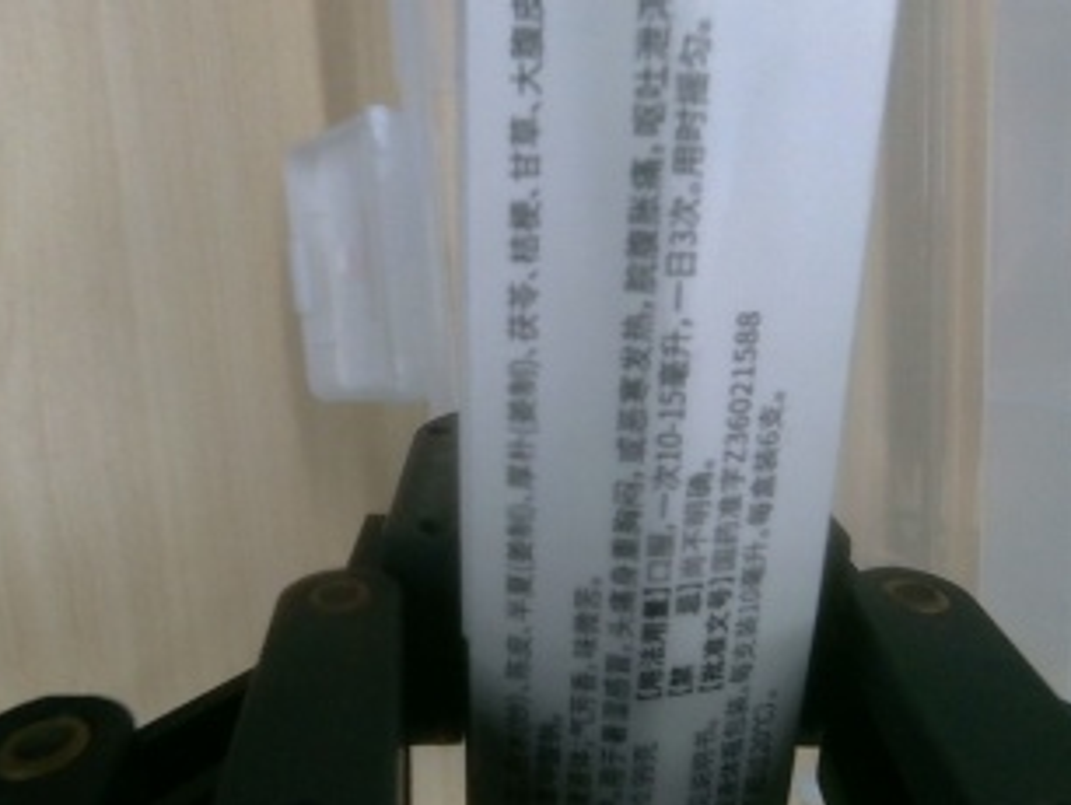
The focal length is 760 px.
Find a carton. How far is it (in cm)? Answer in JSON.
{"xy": [663, 316], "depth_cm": 5.7}
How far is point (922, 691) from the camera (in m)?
0.060
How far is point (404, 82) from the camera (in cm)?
25.4
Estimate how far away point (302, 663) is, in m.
0.063
